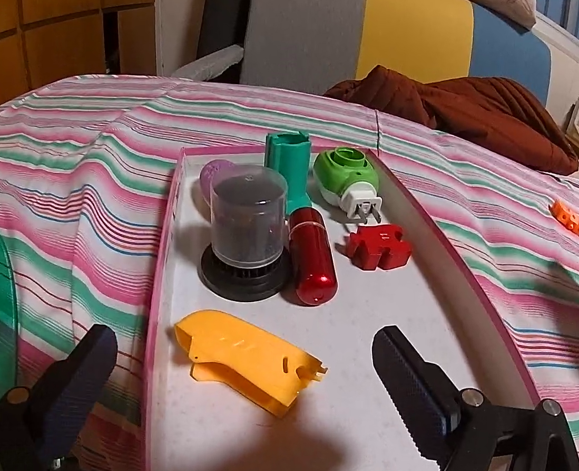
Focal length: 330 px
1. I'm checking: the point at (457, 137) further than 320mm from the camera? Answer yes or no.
Yes.
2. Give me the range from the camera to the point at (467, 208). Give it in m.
0.323m.
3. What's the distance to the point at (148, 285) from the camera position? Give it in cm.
18.4cm.
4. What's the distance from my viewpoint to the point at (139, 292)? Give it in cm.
18.1cm.
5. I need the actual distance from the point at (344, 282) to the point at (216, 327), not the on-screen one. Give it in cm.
10.0cm.
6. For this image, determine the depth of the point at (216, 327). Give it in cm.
14.1cm.
